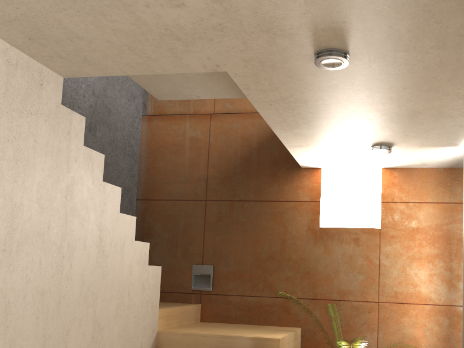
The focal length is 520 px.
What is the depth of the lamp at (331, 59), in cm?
262.2
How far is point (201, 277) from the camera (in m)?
5.378
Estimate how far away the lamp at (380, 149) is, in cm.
437.4
